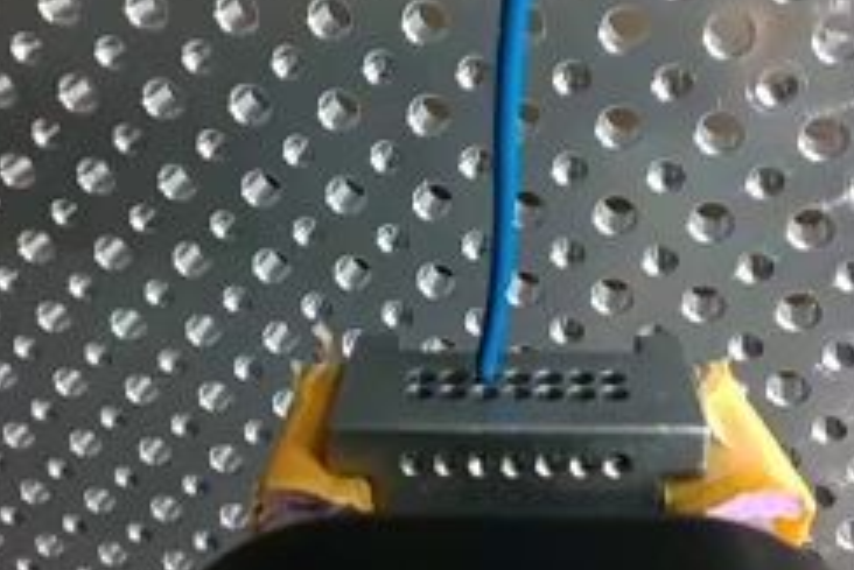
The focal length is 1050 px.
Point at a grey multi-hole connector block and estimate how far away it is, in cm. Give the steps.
Position in the image: (565, 438)
Edges: (330, 424), (705, 424)
Span in pixels = 705 - 330 = 375 px
Real span ≈ 4.0 cm
Distance from the camera = focal length × real span / span in pixels = 1050 × 4.0 / 375 = 11.2 cm
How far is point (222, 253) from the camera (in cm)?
24.8
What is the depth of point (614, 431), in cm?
11.1
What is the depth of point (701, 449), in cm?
11.2
